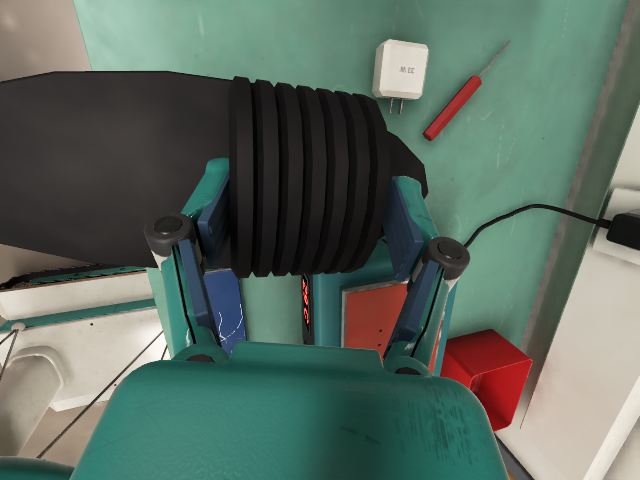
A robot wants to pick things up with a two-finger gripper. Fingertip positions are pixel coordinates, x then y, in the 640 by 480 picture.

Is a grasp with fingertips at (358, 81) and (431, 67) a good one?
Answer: Yes

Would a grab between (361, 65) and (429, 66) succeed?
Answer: Yes

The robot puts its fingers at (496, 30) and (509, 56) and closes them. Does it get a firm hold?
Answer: No

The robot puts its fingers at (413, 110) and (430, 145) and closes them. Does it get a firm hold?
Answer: No

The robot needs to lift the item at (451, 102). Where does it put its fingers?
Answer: [[456, 78], [471, 102]]

